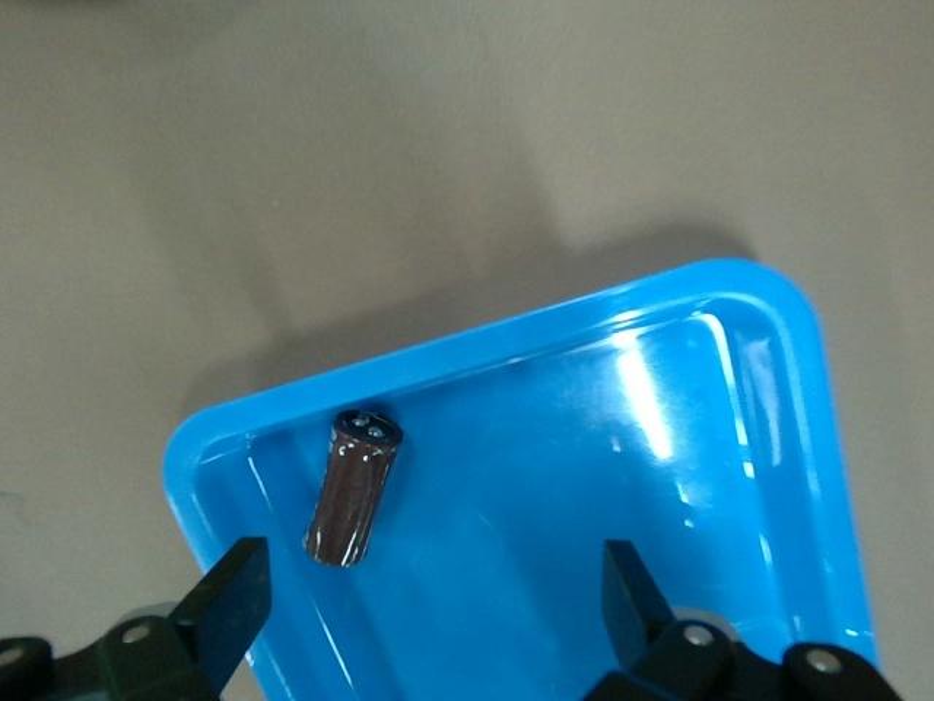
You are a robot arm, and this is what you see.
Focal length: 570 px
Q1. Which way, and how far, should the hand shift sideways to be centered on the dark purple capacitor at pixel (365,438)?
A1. 3.1 cm to the left

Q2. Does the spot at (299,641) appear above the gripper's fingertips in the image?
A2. No

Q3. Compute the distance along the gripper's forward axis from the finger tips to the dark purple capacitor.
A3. Around 6.0 cm

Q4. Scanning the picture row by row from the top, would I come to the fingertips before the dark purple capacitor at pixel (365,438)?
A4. No

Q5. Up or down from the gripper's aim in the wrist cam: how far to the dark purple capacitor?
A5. 2.5 cm up

